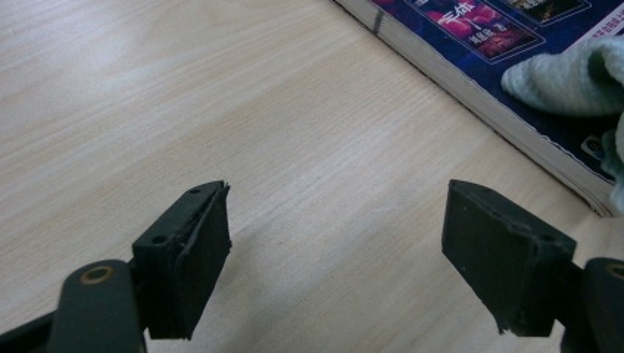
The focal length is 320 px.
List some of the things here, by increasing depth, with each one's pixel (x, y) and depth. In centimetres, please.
- light blue cloth: [586, 80]; 11.9 cm
- dark blue book: [467, 47]; 15.4 cm

